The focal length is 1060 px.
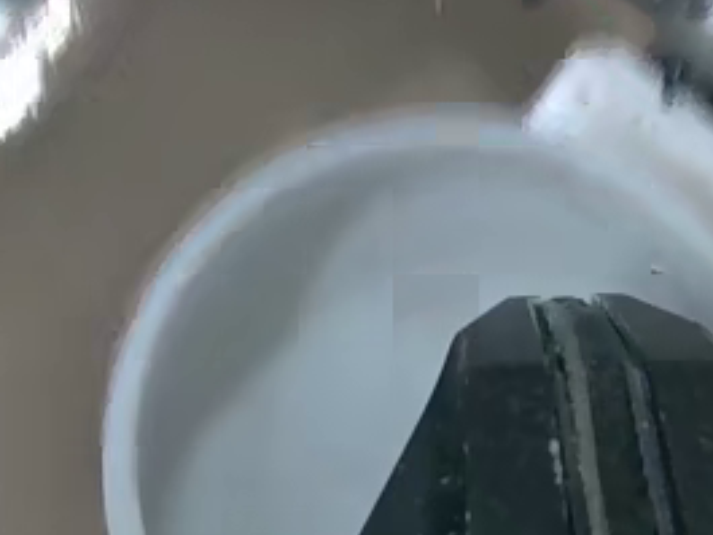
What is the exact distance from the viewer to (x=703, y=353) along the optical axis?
73 mm

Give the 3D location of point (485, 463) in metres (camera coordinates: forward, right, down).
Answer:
(0.065, 0.008, 0.012)

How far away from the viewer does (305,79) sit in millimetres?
271

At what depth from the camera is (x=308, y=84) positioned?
271 mm

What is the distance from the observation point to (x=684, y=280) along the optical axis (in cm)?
13.6

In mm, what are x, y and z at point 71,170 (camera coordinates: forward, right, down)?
(254, -66, -23)

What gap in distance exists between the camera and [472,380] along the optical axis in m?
0.072

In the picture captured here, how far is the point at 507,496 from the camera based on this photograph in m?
0.063

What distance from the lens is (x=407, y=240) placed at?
0.411 feet

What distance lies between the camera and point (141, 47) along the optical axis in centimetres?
27.0

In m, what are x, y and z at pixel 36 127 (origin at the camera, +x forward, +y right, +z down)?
(0.258, -0.075, -0.033)

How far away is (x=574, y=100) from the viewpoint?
0.652 ft
